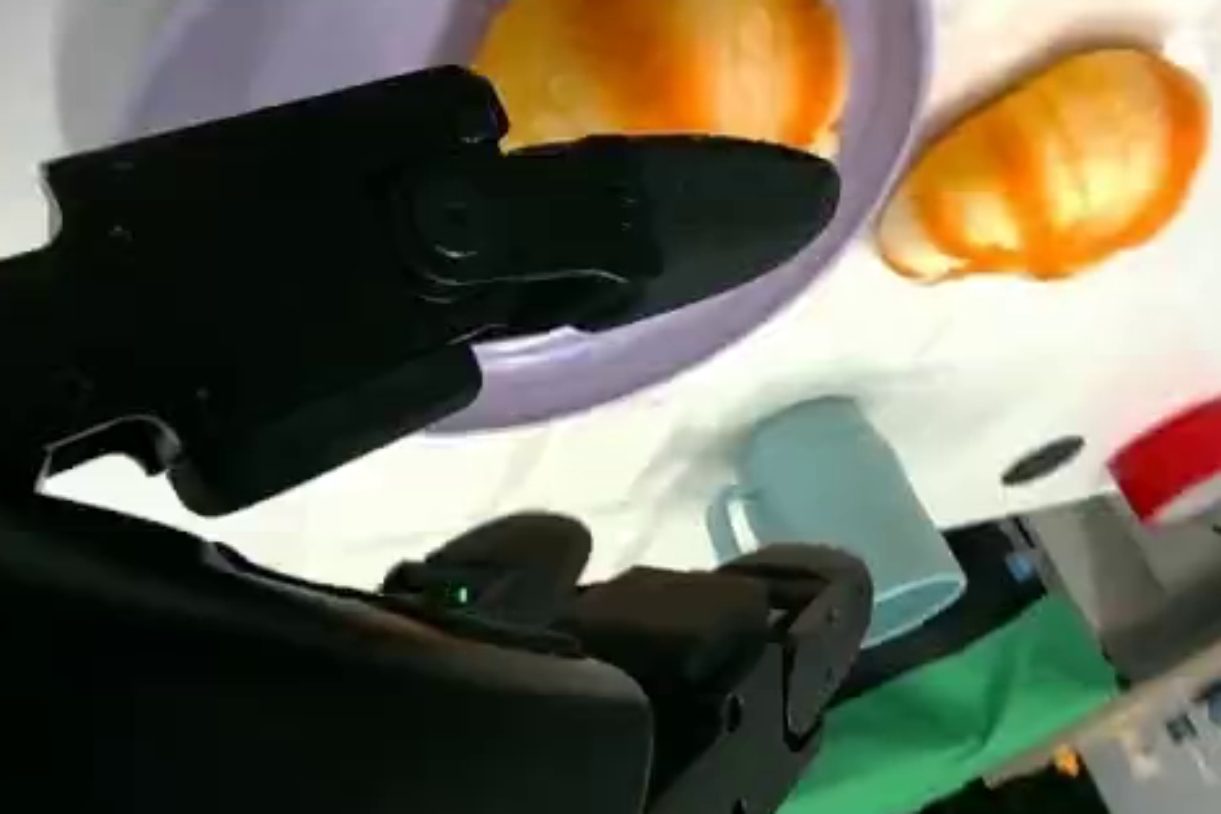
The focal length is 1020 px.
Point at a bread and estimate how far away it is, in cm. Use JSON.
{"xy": [659, 32], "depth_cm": 20.6}
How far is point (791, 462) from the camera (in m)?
0.440
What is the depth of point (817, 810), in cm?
102.2
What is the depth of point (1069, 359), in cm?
52.4
